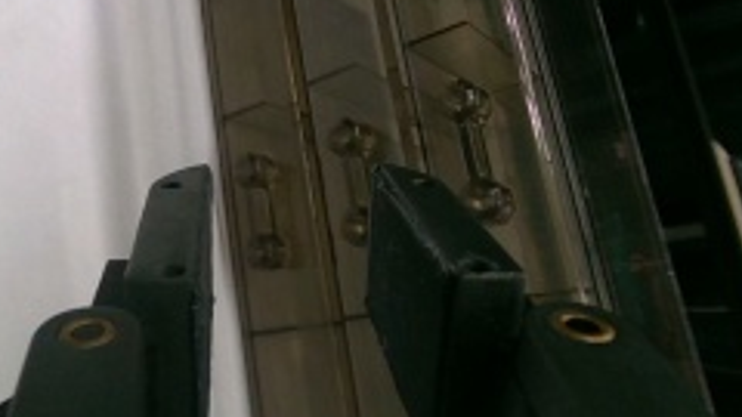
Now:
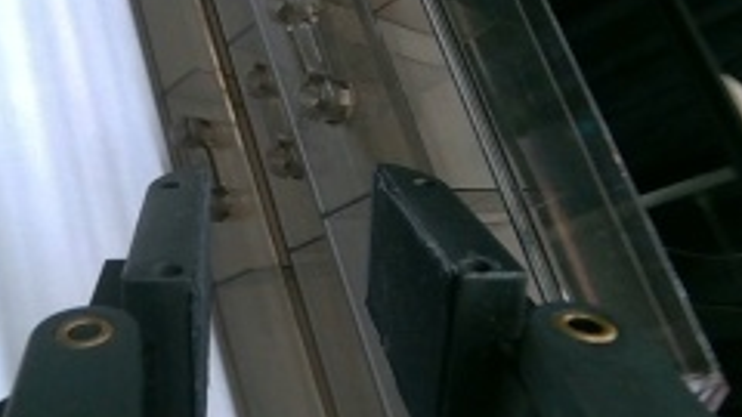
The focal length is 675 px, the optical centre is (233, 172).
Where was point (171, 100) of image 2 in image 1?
[231, 128]
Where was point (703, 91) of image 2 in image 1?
[691, 151]
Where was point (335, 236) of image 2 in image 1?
hidden
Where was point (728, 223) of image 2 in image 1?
[683, 277]
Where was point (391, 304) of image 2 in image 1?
on the gripper
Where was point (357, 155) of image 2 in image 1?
hidden
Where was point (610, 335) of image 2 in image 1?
on the gripper
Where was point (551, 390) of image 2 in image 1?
on the gripper
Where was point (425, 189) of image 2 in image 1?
on the gripper
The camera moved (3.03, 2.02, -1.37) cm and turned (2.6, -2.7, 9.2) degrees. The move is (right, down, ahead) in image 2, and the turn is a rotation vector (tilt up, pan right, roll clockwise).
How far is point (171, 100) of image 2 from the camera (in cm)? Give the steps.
Match in image 1: (231, 128)
Lens distortion: small
Corrected for the turn = (231, 128) rotated by (-2.6, 2.7, -9.2) degrees = (258, 157)
Parallax in x = 258 - 171 = 87 px
Pixels from centre = 258 - 233 = 25 px
Depth = (focal length * move right - pixels from centre * move ahead) / parallax = (675 * 3.03 - 25 * (-1.37)) / 87 = (2045.25 - (-34.25)) / 87 = 2079.5 / 87 = 23.9 cm
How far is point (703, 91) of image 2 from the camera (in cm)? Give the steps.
Match in image 1: (691, 151)
Lens distortion: small
Corrected for the turn = (691, 151) rotated by (-2.6, 2.7, -9.2) degrees = (730, 104)
Parallax in x = 730 - 703 = 27 px
Pixels from centre = 730 - 233 = 497 px
Depth = (focal length * move right - pixels from centre * move ahead) / parallax = (675 * 3.03 - 497 * (-1.37)) / 27 = (2045.25 - (-680.89)) / 27 = 2726.14 / 27 = 101.0 cm
